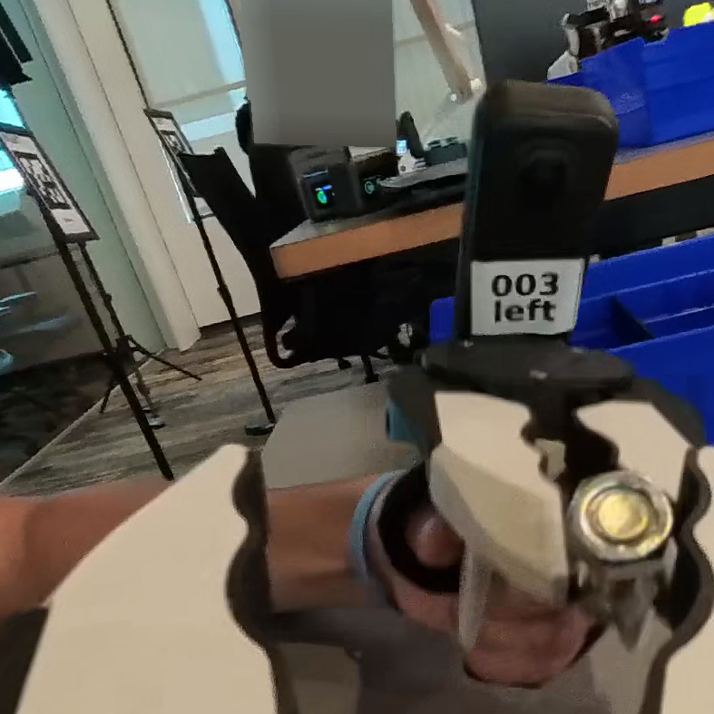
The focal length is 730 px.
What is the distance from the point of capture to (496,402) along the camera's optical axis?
0.209 m

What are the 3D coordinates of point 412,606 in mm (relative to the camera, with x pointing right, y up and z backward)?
(25, -106, -292)

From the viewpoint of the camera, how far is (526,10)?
3.649 m

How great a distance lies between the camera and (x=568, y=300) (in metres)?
0.263

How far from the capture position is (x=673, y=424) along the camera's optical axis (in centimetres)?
19.7

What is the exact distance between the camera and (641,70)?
79.3cm

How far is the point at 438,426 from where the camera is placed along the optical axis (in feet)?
0.621

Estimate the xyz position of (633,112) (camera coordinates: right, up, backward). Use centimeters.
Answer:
(31.9, 26.1, -84.4)

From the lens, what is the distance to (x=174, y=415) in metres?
3.782

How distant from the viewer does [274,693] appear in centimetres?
7.4

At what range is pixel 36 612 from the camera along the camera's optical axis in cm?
8.9
